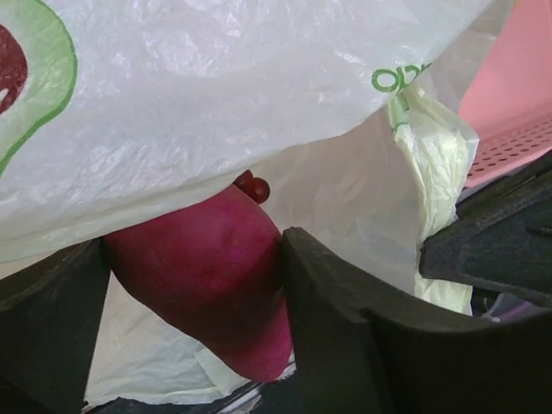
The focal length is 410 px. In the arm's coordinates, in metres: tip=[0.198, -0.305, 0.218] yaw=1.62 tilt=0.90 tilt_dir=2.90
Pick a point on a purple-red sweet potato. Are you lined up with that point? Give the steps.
Purple-red sweet potato: pixel (201, 263)
Spot straight below the gripper: (200, 237)
Gap right in the picture ≈ -0.009 m
Gap up in the picture ≈ -0.003 m
Picture right, in the arm's axes = (cos(yaw), sin(yaw)) = (cos(1.62), sin(1.62)) = (-0.049, 0.999)
Picture up, in the arm's axes = (-sin(yaw), cos(yaw)) = (-0.999, -0.049)
Move = gap right × picture right + gap up × picture up = -0.009 × (-0.049, 0.999) + (-0.003) × (-0.999, -0.049) = (0.003, -0.009) m
New position = tip + move = (0.198, -0.305) + (0.003, -0.009) = (0.201, -0.314) m
Length of the move = √(0.003² + (-0.009)²) = 0.009 m
Lined up (within 0.02 m)? 0.009 < 0.02, so yes
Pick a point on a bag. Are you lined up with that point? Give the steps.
Bag: pixel (84, 79)
Spot straight below the gripper: (200, 237)
Gap right in the picture ≈ -0.041 m
Gap up in the picture ≈ 0.044 m
Picture right, in the arm's axes = (cos(yaw), sin(yaw)) = (cos(1.62), sin(1.62)) = (-0.049, 0.999)
Picture up, in the arm's axes = (-sin(yaw), cos(yaw)) = (-0.999, -0.049)
Move = gap right × picture right + gap up × picture up = -0.041 × (-0.049, 0.999) + 0.044 × (-0.999, -0.049) = (-0.042, -0.043) m
New position = tip + move = (0.198, -0.305) + (-0.042, -0.043) = (0.156, -0.348) m
Length of the move = √((-0.042)² + (-0.043)²) = 0.060 m
Lined up (within 0.02 m)? 0.060 ≥ 0.02, so no
